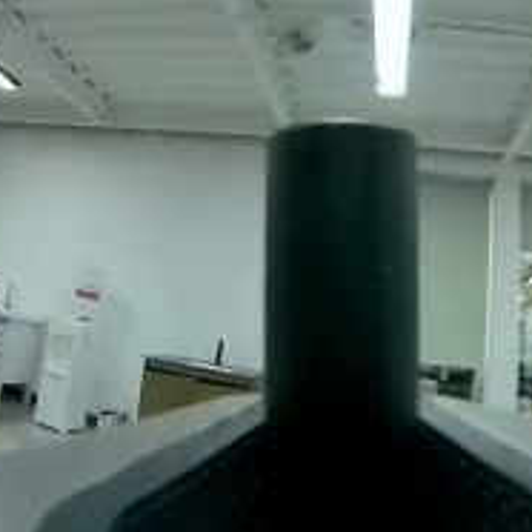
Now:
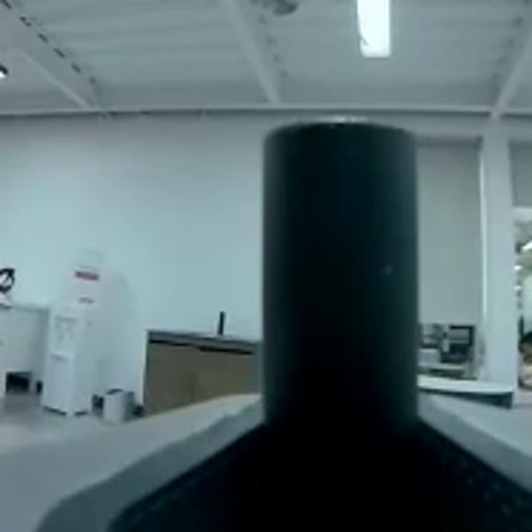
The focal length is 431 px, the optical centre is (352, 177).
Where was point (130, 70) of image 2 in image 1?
[142, 89]
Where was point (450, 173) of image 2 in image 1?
[459, 212]
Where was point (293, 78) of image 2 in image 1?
[305, 107]
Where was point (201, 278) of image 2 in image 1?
[202, 304]
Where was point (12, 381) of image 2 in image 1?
[7, 393]
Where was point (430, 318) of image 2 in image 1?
[430, 354]
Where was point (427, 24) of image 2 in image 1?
[445, 66]
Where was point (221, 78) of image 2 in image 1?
[234, 103]
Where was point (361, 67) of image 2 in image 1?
[375, 104]
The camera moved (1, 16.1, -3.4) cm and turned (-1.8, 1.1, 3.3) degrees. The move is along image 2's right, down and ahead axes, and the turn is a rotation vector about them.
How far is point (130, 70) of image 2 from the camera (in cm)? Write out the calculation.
Same point in image 1: (142, 89)
Lens distortion: too large to triangulate
Depth by eye: about 333.6 cm
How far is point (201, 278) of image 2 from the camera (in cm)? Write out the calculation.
Same point in image 1: (202, 304)
Lens distortion: too large to triangulate
Depth by eye: about 325.0 cm
